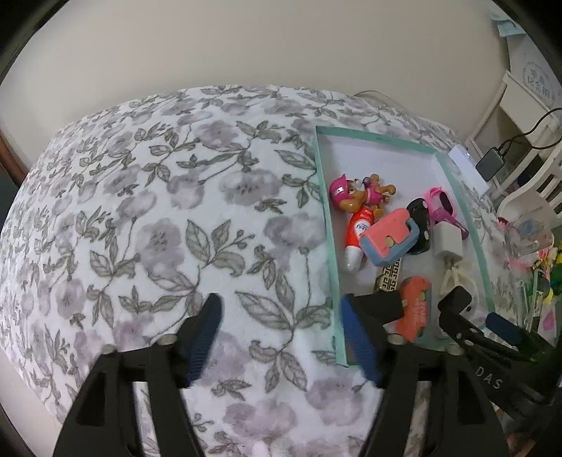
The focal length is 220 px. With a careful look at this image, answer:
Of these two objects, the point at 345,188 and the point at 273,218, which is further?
the point at 273,218

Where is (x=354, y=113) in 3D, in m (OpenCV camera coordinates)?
(0.144, -0.248, 0.346)

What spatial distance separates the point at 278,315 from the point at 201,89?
480 millimetres

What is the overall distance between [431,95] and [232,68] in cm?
49.2

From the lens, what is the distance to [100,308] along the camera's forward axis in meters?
0.18

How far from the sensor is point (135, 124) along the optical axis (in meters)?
0.32

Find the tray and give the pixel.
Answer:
[337, 246]

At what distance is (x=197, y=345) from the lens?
0.250ft

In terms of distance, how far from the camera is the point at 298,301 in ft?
0.66

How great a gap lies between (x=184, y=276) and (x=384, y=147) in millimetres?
338

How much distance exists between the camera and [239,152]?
0.925 feet

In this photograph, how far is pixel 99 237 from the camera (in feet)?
0.71

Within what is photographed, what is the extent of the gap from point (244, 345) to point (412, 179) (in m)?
0.32

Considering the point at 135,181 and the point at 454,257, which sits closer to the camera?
the point at 454,257

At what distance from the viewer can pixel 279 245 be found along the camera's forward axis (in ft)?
0.74

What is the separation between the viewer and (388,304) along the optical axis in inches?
6.41

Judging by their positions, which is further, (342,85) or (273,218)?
(342,85)

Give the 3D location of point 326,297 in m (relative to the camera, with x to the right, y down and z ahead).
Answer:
(0.045, 0.055, 0.204)

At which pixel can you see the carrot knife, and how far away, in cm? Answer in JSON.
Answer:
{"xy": [415, 308], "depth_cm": 17.6}
